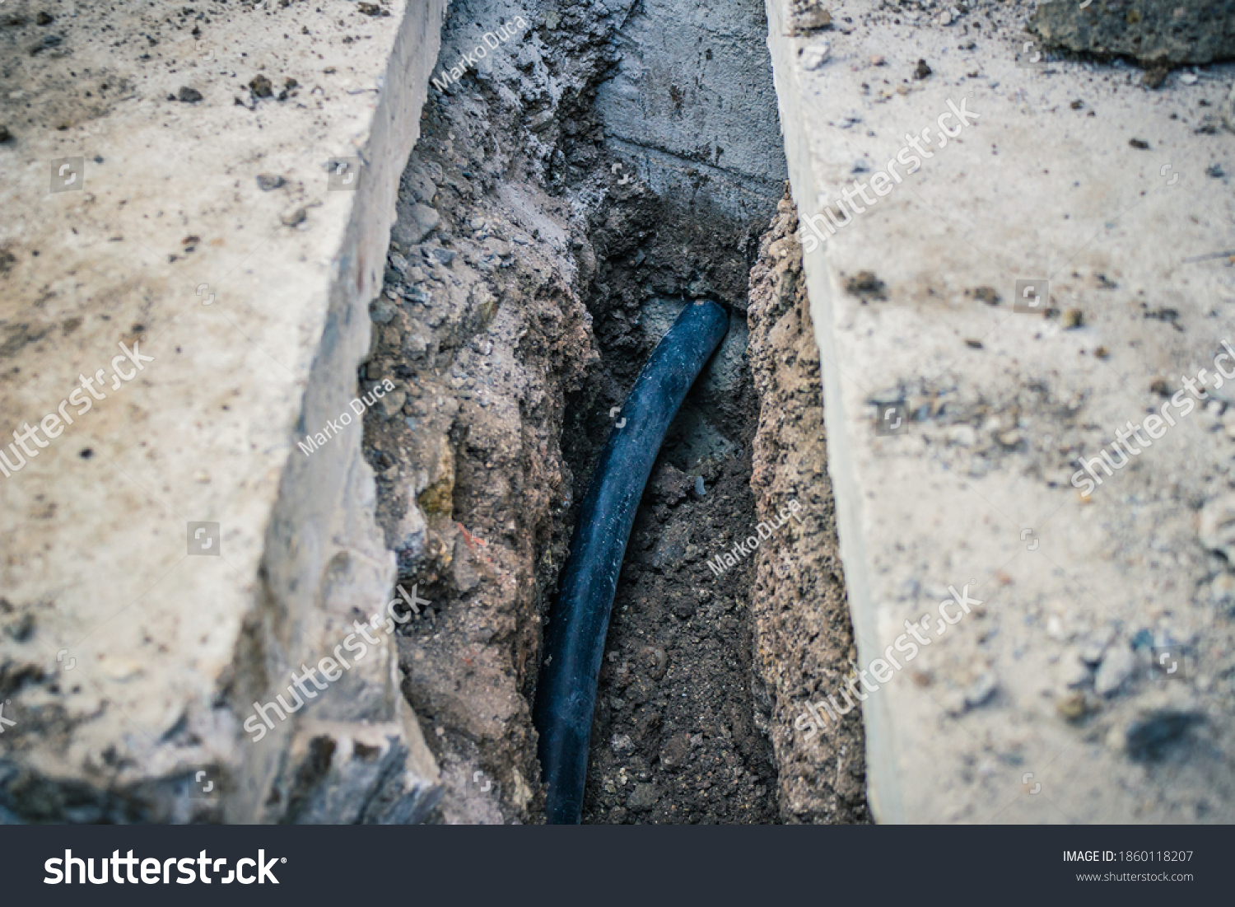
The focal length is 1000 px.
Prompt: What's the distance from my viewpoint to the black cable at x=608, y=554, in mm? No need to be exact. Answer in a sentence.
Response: The camera depth at the black cable at x=608, y=554 is 787 millimeters.

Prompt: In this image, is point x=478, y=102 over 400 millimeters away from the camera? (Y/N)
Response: Y.

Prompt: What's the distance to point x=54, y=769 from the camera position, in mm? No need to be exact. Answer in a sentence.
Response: In this image, the depth of point x=54, y=769 is roughly 467 millimeters.

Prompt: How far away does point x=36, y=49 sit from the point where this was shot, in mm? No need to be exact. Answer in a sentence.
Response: Point x=36, y=49 sits 702 millimeters from the camera.

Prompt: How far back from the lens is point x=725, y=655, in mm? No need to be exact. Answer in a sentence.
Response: The picture puts point x=725, y=655 at a depth of 812 millimeters.

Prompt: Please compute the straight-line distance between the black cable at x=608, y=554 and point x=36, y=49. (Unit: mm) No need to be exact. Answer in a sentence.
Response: A string stretched from the black cable at x=608, y=554 to point x=36, y=49 would measure 549 millimeters.

